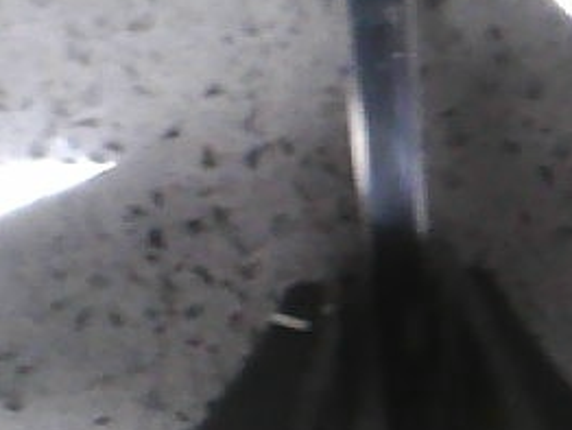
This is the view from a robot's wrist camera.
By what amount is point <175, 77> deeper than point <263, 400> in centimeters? Close to 3.0 centimeters.
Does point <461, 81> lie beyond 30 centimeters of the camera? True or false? false
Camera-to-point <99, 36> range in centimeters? Around 11.9 centimeters.
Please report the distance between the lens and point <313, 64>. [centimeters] About 12.0 centimeters from the camera.
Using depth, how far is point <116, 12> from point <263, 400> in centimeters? It comes to 4.9 centimeters.
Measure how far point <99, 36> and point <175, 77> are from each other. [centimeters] Somewhere around 0.9 centimeters.
